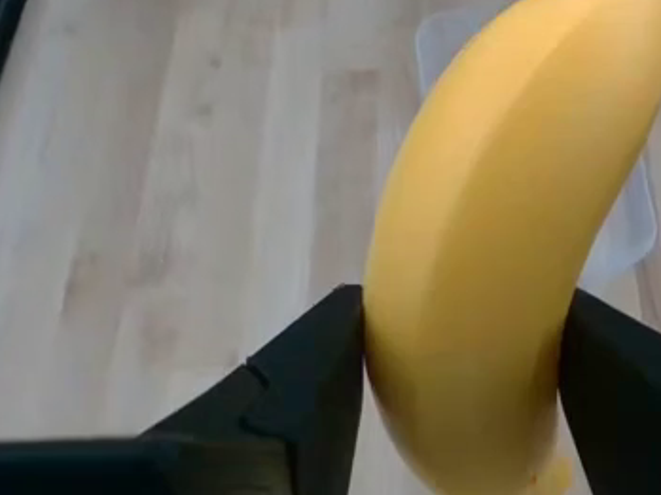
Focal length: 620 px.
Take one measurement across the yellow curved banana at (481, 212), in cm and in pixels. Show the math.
True span ~ 3.3 cm
Opposite edges: (386, 188), (591, 241)
Span in pixels = sqrt((591 - 386)**2 + (241 - 188)**2) = 212 px
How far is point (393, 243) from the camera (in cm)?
9.1
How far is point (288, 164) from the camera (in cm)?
49.1
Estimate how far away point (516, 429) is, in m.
0.103
